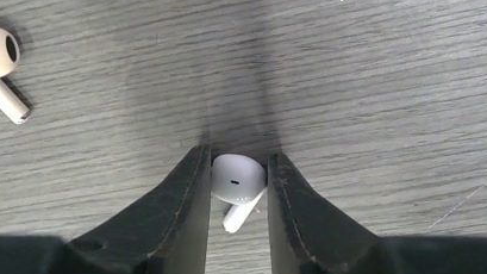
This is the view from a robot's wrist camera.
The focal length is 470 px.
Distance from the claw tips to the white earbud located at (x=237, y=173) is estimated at 5 mm.
